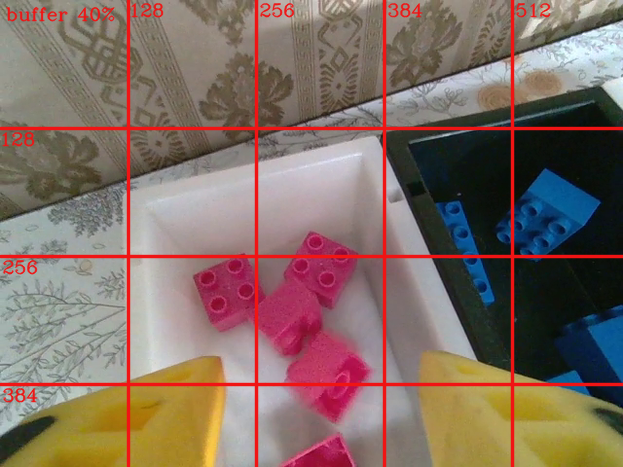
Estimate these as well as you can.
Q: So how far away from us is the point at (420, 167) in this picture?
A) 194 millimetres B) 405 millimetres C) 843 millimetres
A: A
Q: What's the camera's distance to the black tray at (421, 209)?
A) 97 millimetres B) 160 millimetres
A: B
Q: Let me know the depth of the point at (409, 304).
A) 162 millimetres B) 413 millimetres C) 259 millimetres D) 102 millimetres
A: A
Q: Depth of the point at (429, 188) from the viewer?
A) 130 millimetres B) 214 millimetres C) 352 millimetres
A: B
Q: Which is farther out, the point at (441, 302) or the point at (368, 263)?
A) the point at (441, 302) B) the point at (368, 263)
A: B
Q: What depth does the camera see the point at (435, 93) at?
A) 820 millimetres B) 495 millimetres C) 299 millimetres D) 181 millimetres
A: C
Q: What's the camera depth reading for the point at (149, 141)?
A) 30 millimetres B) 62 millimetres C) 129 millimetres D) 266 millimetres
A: D
